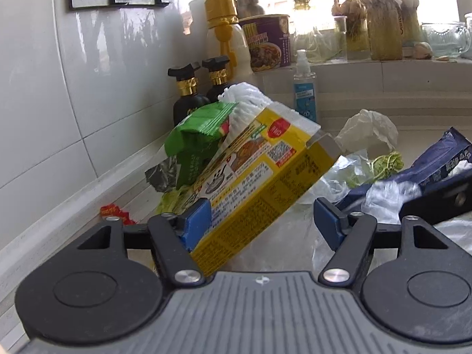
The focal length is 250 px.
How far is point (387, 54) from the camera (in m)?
0.386
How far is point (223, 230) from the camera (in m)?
0.149
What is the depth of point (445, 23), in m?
0.345
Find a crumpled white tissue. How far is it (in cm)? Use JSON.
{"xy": [368, 130], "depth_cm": 29.8}
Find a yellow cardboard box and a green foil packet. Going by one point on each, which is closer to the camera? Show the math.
Yellow cardboard box: pixel (260, 171), depth ≈ 15.7 cm
Green foil packet: pixel (196, 137), depth ≈ 18.9 cm
Compare the depths: 15.7 < 18.9
Closer: yellow cardboard box
